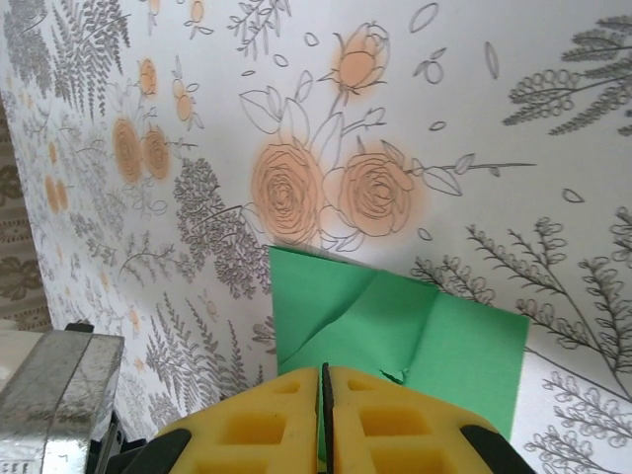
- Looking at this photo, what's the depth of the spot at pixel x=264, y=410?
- 7.0 cm
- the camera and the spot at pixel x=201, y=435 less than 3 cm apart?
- No
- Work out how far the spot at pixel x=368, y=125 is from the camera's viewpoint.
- 11.5 cm
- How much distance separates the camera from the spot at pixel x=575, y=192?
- 8.3 cm
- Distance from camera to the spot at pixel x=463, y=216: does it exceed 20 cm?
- No
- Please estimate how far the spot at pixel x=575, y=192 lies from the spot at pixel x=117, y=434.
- 19.9 cm
